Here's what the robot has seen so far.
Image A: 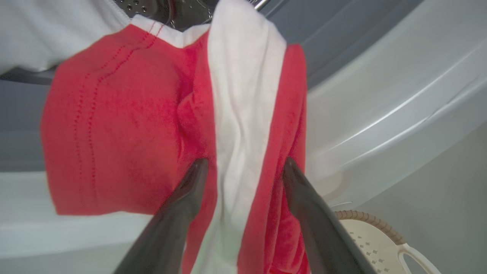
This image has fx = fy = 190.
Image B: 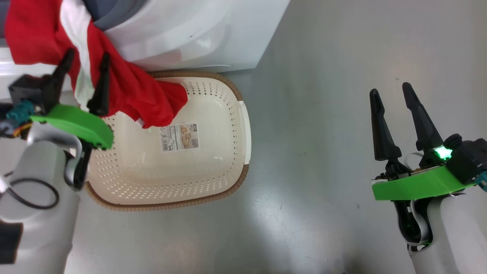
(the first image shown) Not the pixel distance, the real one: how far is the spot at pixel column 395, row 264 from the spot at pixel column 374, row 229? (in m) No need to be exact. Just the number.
0.05

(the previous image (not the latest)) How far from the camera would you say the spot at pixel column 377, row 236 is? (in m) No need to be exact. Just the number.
0.22

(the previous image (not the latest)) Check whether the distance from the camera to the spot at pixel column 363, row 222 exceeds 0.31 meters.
no

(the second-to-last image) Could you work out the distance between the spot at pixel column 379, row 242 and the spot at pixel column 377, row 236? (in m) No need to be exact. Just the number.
0.01

